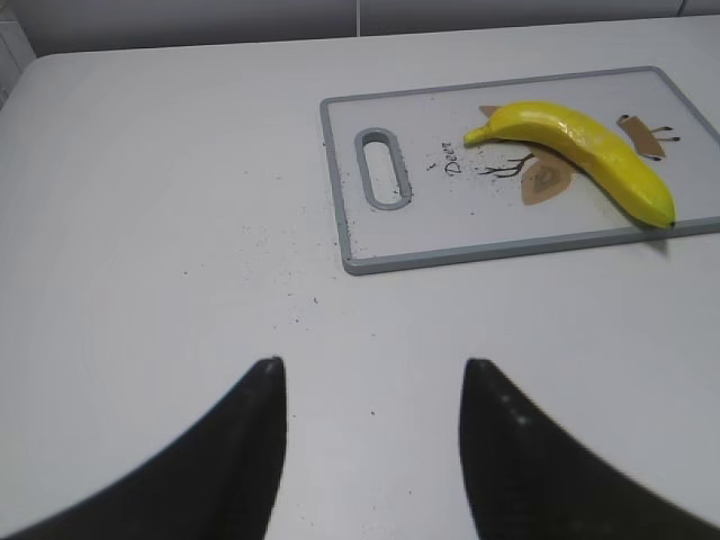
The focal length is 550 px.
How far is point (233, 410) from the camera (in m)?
0.098
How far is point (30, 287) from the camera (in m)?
0.423
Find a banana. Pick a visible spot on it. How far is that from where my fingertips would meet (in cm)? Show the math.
Where the fingertips would meet: pixel (372, 414), depth ~ 12.0 cm
Banana: pixel (560, 128), depth ~ 48.0 cm
Ahead = object depth - fingertip depth = 48.0 - 12.0 = 36.0 cm
Right of the fingertips ~ 17.0 cm
Down from the fingertips ~ -14.1 cm
Total distance = sqrt(ahead**2 + right**2 + down**2) = sqrt(36.0**2 + 17.0**2 + (-14.1)**2) = 42.2 cm
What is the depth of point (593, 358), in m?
0.377
